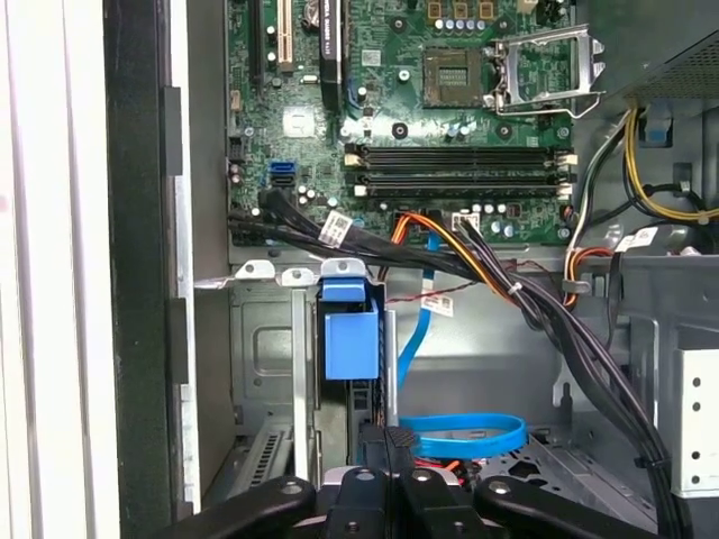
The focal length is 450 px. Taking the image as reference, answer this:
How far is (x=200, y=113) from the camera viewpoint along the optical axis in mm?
245

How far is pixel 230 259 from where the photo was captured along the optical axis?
1.036 ft

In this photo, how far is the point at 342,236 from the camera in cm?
24.9

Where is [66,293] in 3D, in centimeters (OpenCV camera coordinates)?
(-21.7, 1.3, 33.0)

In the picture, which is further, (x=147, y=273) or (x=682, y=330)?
(x=682, y=330)

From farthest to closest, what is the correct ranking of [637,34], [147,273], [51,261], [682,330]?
[51,261]
[637,34]
[682,330]
[147,273]

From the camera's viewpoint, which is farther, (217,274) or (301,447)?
(217,274)

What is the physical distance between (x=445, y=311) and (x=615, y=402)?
10.4 cm

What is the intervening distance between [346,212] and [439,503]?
9.32 inches

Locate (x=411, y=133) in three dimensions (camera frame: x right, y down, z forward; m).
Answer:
(0.039, -0.102, 0.318)

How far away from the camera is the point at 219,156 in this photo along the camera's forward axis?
0.29 meters

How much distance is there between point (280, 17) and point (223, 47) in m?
0.04

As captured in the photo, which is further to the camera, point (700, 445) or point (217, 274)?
point (217, 274)

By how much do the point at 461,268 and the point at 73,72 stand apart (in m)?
0.32

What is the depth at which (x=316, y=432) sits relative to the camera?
7.21 inches

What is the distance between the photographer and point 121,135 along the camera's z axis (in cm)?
15.5

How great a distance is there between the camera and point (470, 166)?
313mm

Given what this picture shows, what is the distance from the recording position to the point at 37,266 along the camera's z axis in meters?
0.33

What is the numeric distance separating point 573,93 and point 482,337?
0.18 metres

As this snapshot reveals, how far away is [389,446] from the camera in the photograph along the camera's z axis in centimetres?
15.0

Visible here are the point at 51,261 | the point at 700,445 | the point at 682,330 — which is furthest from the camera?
the point at 51,261

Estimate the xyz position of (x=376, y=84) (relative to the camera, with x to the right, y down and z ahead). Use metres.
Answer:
(0.014, -0.136, 0.316)

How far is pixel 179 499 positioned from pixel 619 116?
1.201ft
